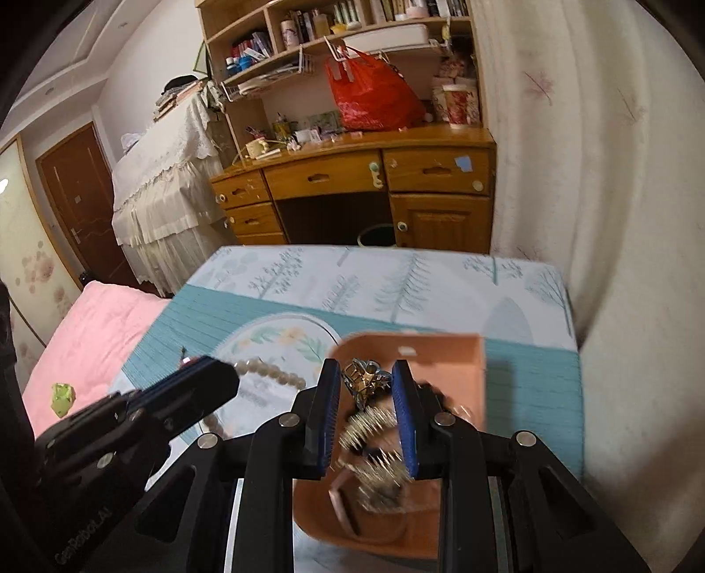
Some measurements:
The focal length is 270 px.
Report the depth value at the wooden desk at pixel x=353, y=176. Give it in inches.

33.9 inches

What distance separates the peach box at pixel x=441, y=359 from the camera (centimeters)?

24.4 centimeters

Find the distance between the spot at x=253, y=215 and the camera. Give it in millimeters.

1122 millimeters

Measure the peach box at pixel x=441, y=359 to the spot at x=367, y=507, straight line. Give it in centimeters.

14.9 centimeters

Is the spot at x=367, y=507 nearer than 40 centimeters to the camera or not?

yes

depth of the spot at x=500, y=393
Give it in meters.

0.218 meters

